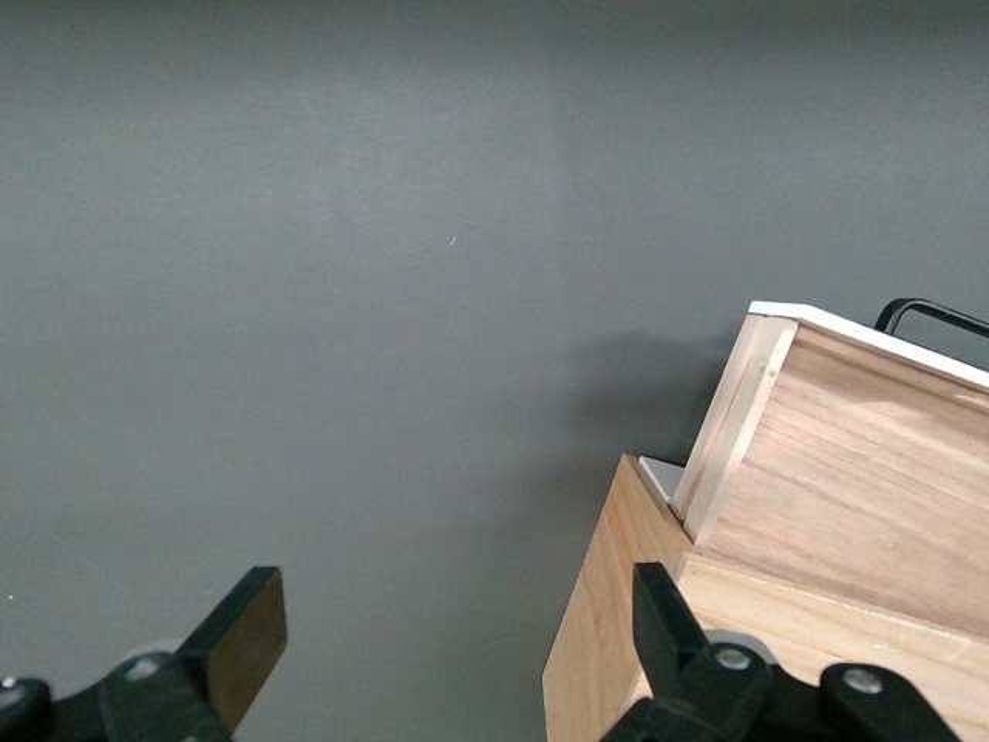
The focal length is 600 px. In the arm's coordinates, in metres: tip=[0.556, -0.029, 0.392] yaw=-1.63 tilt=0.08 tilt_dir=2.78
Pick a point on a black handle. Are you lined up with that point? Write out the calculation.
Black handle: at (898, 308)
Going straight down, the gripper lands at: (498, 373)
Gap right in the picture ≈ 0.270 m
Gap up in the picture ≈ 0.063 m
Picture right, in the arm's axes = (cos(yaw), sin(yaw)) = (cos(-1.63), sin(-1.63)) = (-0.059, -0.998)
Picture up, in the arm's axes = (-sin(yaw), cos(yaw)) = (0.998, -0.059)
Move = gap right * picture right + gap up * picture up = 0.270 * (-0.059, -0.998) + 0.063 * (0.998, -0.059) = (0.047, -0.273) m
Target = tip + move = (0.556, -0.029) + (0.047, -0.273) = (0.603, -0.302) m
Length of the move = sqrt(0.047^2 + (-0.273)^2) = 0.277 m
Lined up (within 0.02 m)? 0.277 >= 0.02, so no
